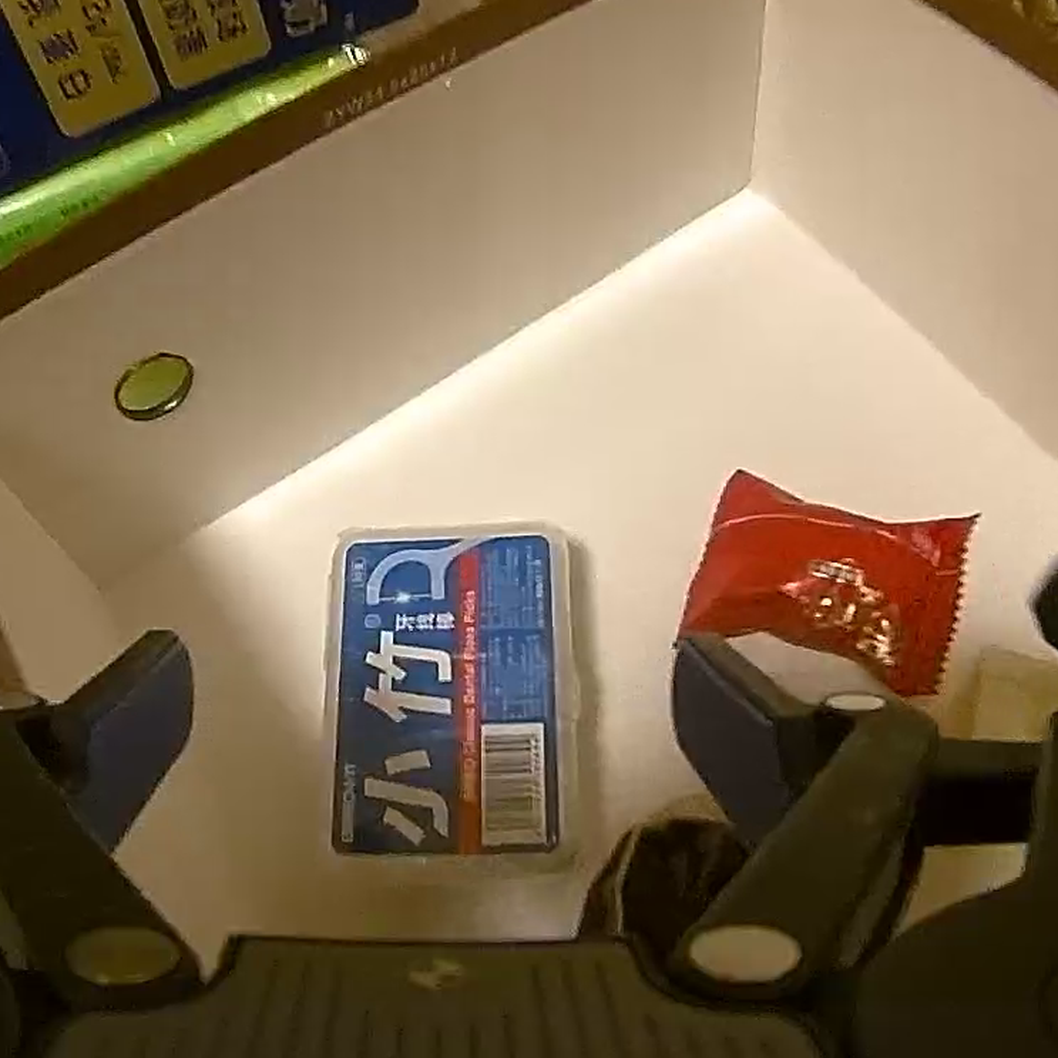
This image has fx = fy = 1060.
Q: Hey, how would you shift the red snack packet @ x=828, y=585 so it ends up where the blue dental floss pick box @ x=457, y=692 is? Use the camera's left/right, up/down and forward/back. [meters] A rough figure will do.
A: left: 0.09, then down: 0.02, then back: 0.01
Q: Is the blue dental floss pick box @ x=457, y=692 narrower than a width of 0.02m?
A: no
